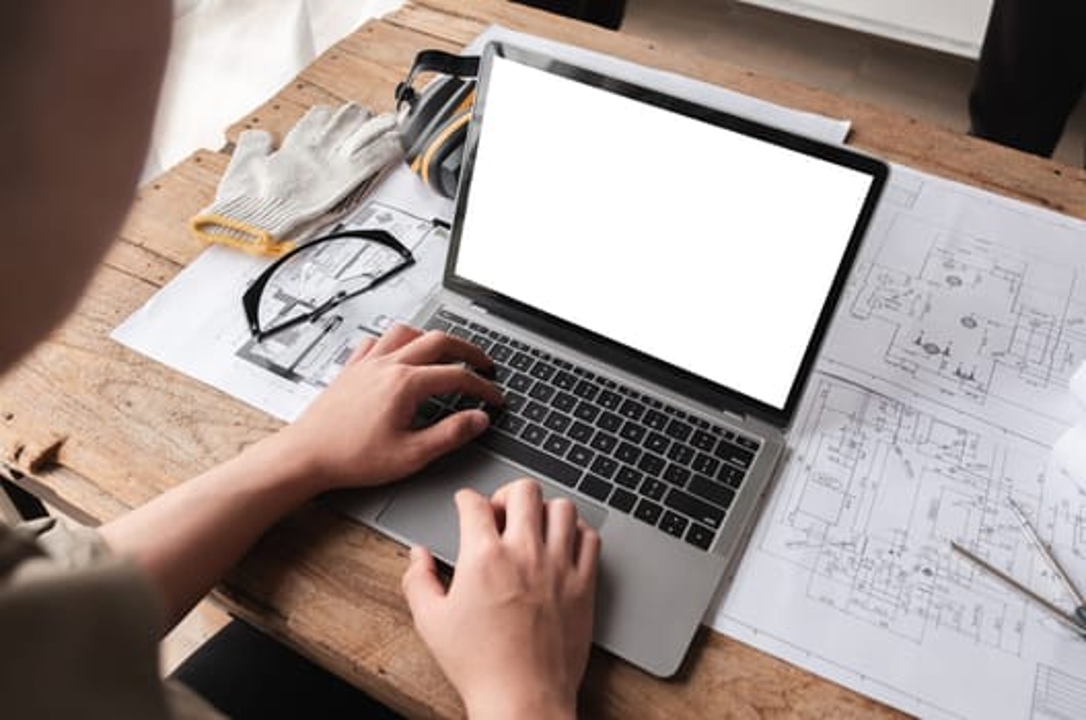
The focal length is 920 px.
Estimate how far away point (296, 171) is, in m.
0.96
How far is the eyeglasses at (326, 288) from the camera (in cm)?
88.3
